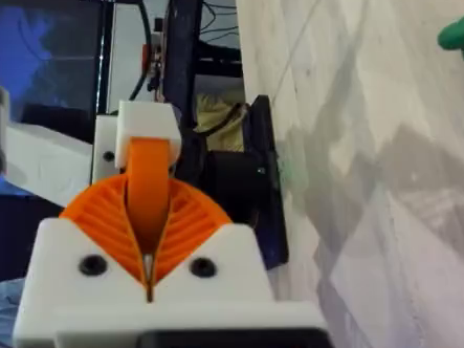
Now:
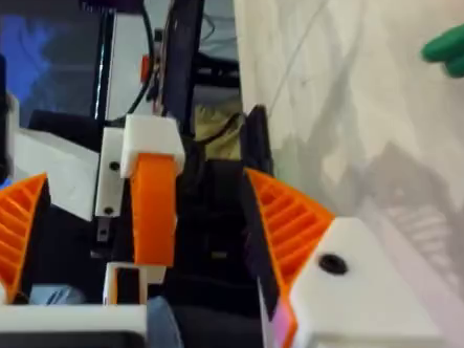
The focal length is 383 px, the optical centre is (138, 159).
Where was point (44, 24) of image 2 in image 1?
[44, 15]
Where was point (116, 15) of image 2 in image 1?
[116, 5]
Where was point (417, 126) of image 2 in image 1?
[429, 114]
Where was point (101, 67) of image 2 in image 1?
[101, 57]
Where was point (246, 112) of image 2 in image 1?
[249, 103]
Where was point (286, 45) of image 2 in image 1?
[289, 31]
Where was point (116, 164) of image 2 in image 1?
[111, 153]
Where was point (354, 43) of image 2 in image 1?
[361, 28]
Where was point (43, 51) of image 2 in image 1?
[43, 42]
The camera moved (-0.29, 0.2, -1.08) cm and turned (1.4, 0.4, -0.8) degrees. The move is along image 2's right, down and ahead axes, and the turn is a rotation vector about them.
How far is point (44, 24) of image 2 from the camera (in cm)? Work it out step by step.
Same point in image 1: (44, 15)
Lens distortion: small
Without the rotation = (44, 15) rotated by (-1.4, -0.4, 0.8) degrees = (44, 24)
Parallax in x = 44 - 44 = 0 px, too small to triangulate
Estimated depth ≈ 248.5 cm
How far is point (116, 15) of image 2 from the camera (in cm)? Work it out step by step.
Same point in image 1: (116, 5)
Lens distortion: small
Without the rotation = (116, 5) rotated by (-1.4, -0.4, 0.8) degrees = (116, 15)
Parallax in x = 116 - 116 = 0 px, too small to triangulate
Estimated depth ≈ 243.6 cm
